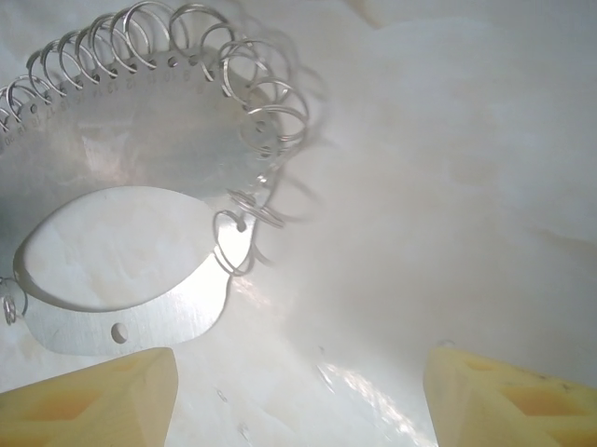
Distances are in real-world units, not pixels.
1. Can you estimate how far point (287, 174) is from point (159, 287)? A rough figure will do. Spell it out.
seven centimetres
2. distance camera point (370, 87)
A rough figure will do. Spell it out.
twelve centimetres
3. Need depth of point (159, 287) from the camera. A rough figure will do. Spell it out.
fifteen centimetres
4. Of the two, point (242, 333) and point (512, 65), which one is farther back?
point (242, 333)
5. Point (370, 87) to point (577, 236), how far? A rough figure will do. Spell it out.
seven centimetres
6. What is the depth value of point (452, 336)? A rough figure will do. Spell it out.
eleven centimetres
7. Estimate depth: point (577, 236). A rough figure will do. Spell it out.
ten centimetres
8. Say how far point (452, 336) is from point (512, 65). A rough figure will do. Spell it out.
eight centimetres
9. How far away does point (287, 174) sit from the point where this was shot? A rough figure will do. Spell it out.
thirteen centimetres
